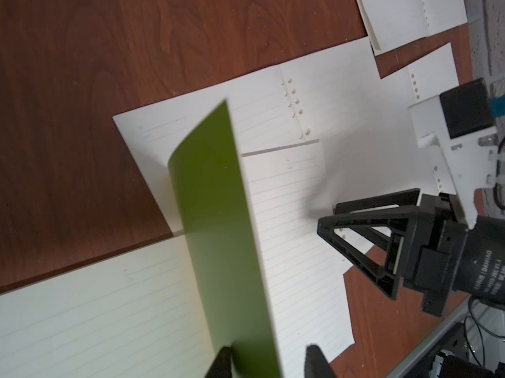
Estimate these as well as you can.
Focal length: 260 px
Measured only along the gripper's pointing direction, how far away from the fingertips is the page at pixel (86, 352)? A rough figure will do. Roughly 4cm ahead of the tips.
Where do I need to move, side to side and up and down, to be pointing at the page at pixel (86, 352)? A rough figure will do. Shift 12cm to the left and 6cm down.
